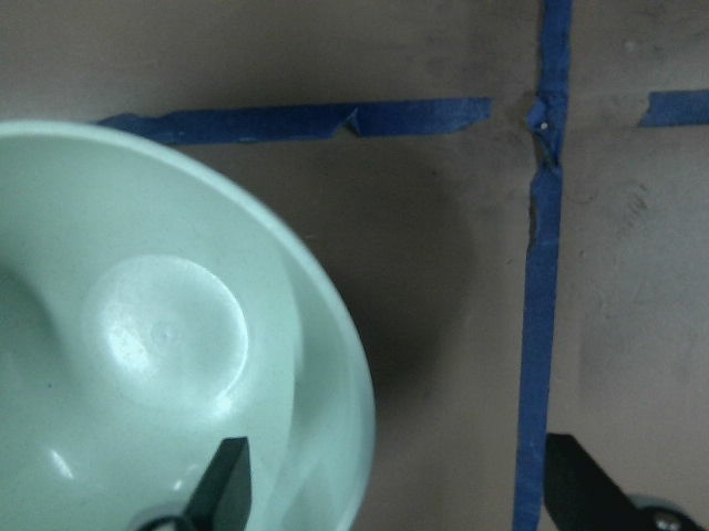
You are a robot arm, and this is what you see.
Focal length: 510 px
(1) Tell me the distance from the viewpoint to the point at [420, 58]. I need it in mm.
Solution: approximately 147 mm
(2) How far would I have to move to get from the point at [411, 154] to the point at [293, 444] in a straight line? I need it in mm.
Solution: approximately 93 mm
(3) Tell me the distance from the viewpoint to the point at [657, 133]. I need it in mm.
Solution: approximately 152 mm
(4) depth of the point at [263, 39]
I need it in mm.
Solution: approximately 146 mm
(5) What's the range from the camera to the point at [291, 302]? I need it in mm.
Solution: approximately 143 mm
(6) Say how far the point at [657, 133] is from the point at [291, 302]. I need it in mm.
Solution: approximately 119 mm
(7) Estimate the real-world distance between the point at [562, 97] and the point at [263, 39]. I need it in mm.
Solution: approximately 88 mm
(8) For this image, determine the depth of the point at [293, 444]. I need it in mm.
Solution: approximately 151 mm
